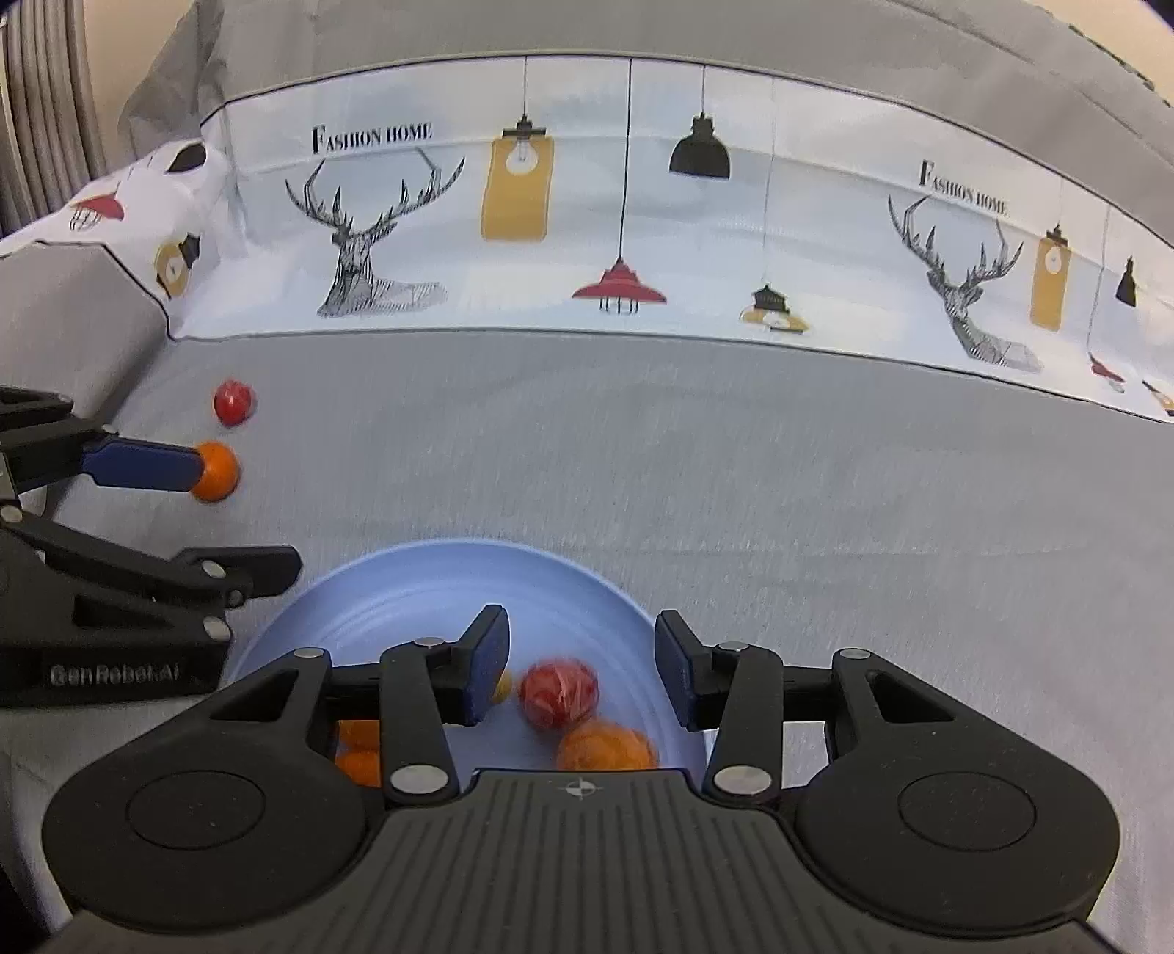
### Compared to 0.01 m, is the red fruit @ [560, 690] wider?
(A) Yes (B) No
A

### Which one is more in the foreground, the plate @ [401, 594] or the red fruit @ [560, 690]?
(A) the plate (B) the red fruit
B

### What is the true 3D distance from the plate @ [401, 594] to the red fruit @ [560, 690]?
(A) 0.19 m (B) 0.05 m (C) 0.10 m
C

